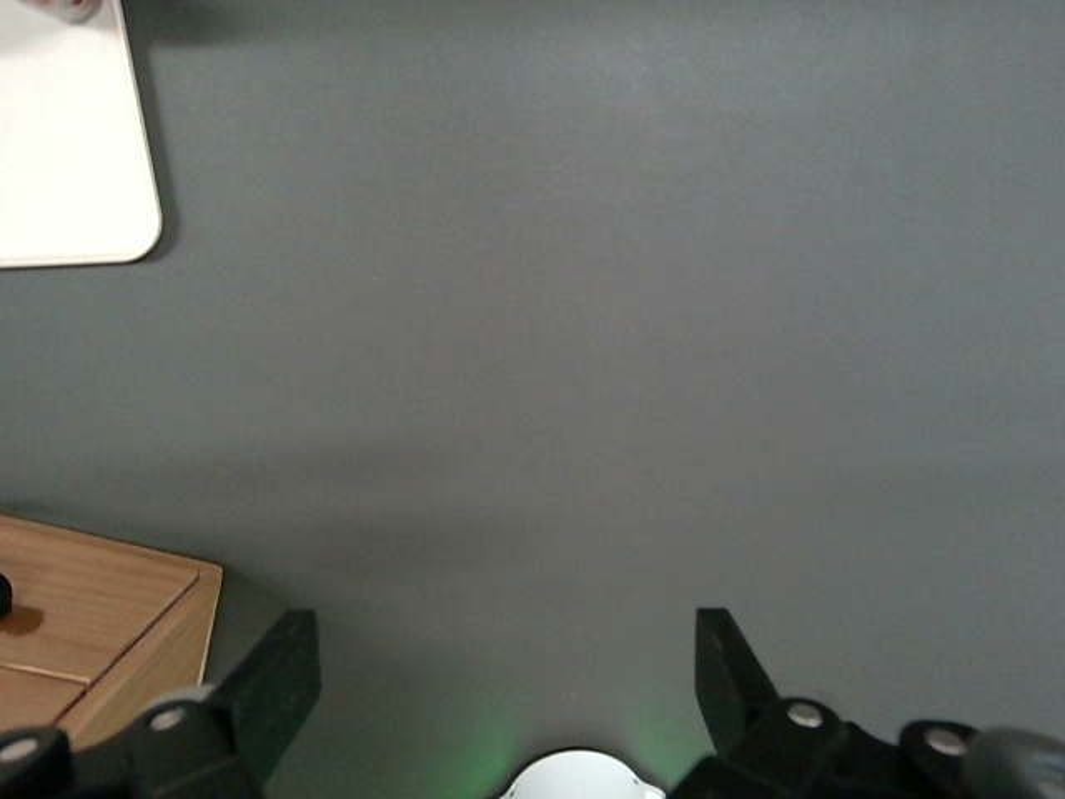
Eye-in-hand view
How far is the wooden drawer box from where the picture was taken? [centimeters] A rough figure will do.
45 centimetres
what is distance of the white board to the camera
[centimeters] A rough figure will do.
47 centimetres
